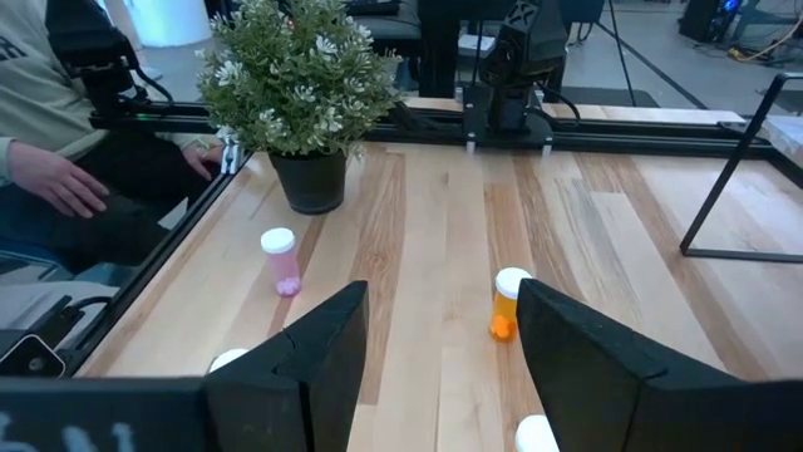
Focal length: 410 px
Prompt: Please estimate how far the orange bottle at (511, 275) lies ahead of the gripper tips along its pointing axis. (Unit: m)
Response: about 0.175 metres

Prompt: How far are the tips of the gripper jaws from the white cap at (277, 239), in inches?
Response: about 10.1 inches

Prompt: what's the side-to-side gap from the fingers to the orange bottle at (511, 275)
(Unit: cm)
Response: right: 6.5 centimetres

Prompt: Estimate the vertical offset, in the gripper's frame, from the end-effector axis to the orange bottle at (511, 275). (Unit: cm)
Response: down: 8.3 centimetres

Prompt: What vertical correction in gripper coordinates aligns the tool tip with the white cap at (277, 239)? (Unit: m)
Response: down: 0.071 metres

